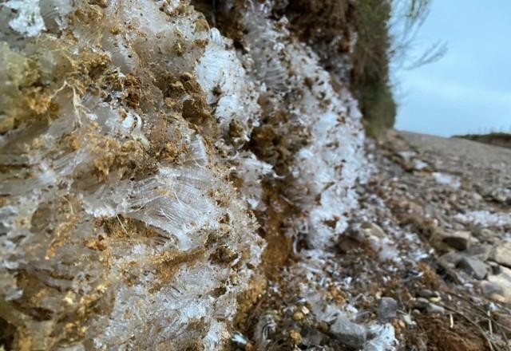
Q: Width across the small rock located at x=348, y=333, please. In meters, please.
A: 0.028 m.
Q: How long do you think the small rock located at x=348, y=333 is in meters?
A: 0.045 m.
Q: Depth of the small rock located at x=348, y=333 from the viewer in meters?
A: 0.919 m.
